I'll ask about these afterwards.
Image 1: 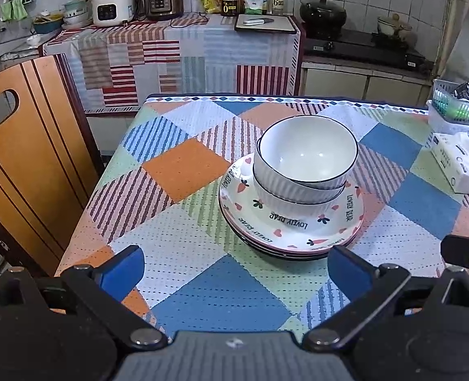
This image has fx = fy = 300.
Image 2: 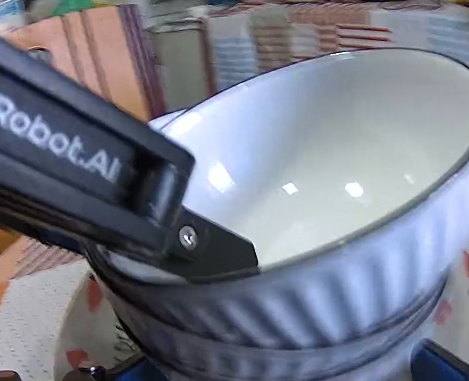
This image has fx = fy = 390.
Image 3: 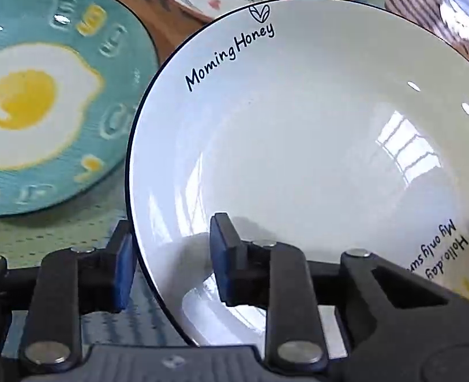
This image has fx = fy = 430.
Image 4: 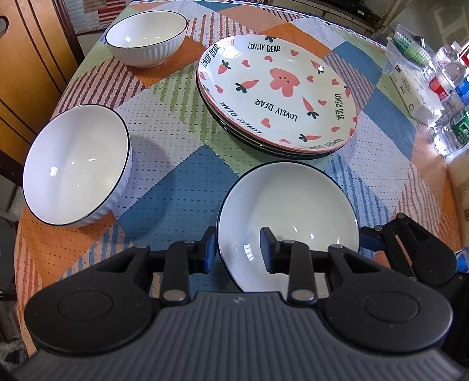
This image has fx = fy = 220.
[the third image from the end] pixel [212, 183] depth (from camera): 5.9 in
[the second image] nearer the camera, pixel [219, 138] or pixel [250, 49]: pixel [219, 138]
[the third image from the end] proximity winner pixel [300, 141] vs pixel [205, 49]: pixel [300, 141]
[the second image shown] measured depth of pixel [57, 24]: 21.1 in
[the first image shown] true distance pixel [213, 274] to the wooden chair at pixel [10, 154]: 17.6 in
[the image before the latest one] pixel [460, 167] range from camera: 7.9 in
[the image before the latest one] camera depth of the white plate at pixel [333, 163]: 7.8 in
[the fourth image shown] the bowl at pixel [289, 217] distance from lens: 7.2 in
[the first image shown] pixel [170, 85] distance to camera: 55.7 in
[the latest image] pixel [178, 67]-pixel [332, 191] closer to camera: pixel [332, 191]
